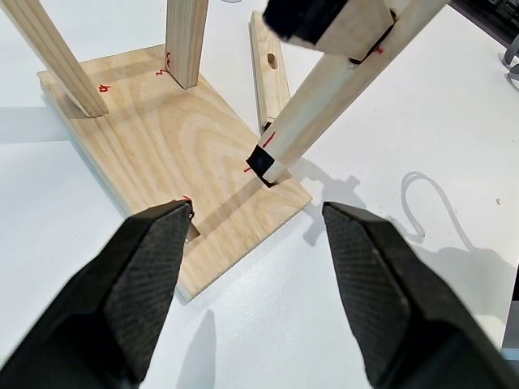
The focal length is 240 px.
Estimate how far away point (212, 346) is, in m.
0.18
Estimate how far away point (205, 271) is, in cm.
18.3
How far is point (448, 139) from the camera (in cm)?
37.9
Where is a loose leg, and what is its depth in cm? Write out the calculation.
Location: (268, 73)
Edge pixels: (253, 72), (285, 69)
Apparent size = √((285 − 253)² + (72 − 69)²) = 32 px
True size ≈ 4.1 cm
Distance = focal length × true size ÷ apparent size = 240 × 4.1 ÷ 32 = 30.7 cm
